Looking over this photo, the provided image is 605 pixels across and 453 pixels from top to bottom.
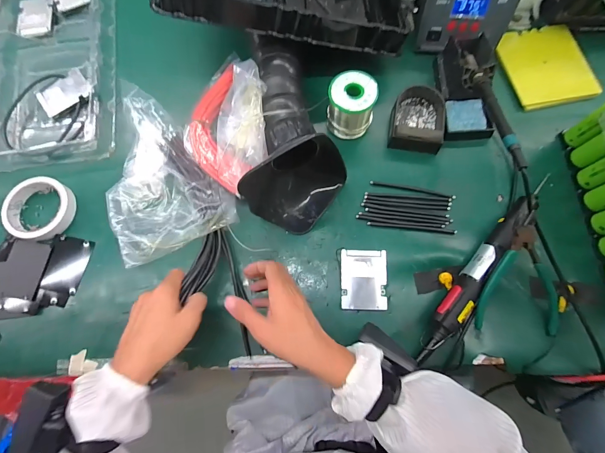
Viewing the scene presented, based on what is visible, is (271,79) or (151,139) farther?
(151,139)

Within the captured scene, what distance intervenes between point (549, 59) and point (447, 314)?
47.0cm

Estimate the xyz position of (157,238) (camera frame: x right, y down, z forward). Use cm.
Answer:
(-20.1, 1.7, 44.6)

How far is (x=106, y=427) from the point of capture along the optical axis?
0.278 m

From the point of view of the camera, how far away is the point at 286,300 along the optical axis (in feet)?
1.161

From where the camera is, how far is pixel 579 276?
0.469 metres

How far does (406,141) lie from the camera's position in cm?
48.8

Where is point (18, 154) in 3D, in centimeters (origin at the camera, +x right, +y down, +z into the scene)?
(-44.8, -11.4, 50.6)

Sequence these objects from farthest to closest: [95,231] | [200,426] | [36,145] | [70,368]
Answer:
[200,426], [36,145], [95,231], [70,368]

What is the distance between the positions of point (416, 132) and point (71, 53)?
24.32 inches

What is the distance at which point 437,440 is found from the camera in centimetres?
31.0

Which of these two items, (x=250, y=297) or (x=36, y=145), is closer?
(x=250, y=297)

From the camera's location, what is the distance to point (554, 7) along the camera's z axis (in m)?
0.544

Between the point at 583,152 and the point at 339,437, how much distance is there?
54.0 cm

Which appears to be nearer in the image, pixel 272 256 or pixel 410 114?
pixel 272 256

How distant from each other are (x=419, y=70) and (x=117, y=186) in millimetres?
528

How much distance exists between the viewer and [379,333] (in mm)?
386

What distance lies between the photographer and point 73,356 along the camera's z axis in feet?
1.380

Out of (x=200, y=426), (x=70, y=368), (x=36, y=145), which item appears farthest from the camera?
(x=200, y=426)

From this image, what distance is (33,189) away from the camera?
48.8 cm

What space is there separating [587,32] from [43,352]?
105.6cm

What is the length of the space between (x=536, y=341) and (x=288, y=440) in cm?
36.3

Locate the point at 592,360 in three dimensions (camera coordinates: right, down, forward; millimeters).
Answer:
(355, 164, 397)
